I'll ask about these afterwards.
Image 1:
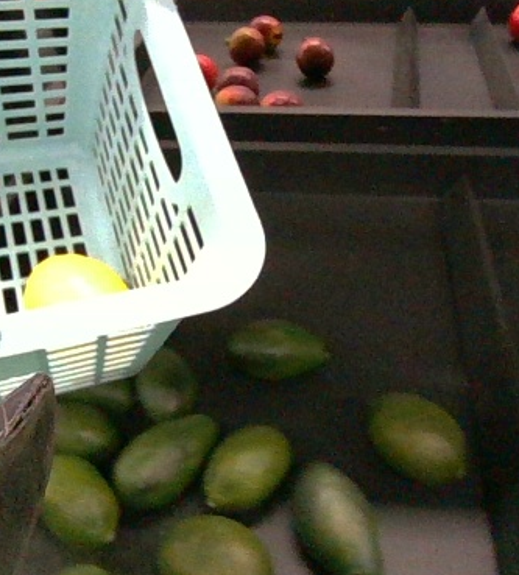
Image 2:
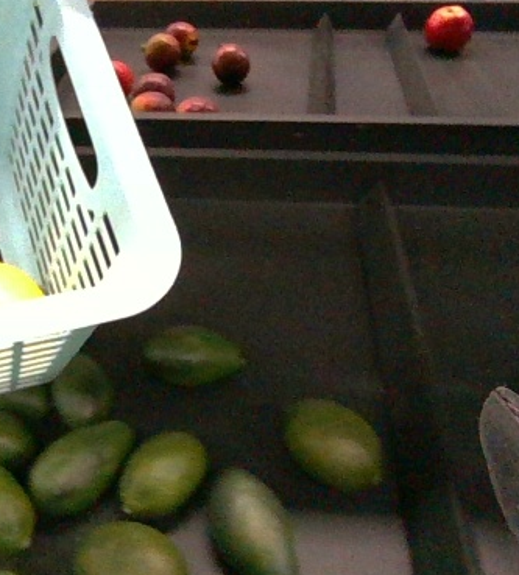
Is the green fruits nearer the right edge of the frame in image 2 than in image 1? No.
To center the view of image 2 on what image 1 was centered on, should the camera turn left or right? Left.
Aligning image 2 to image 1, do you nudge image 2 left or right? Right.
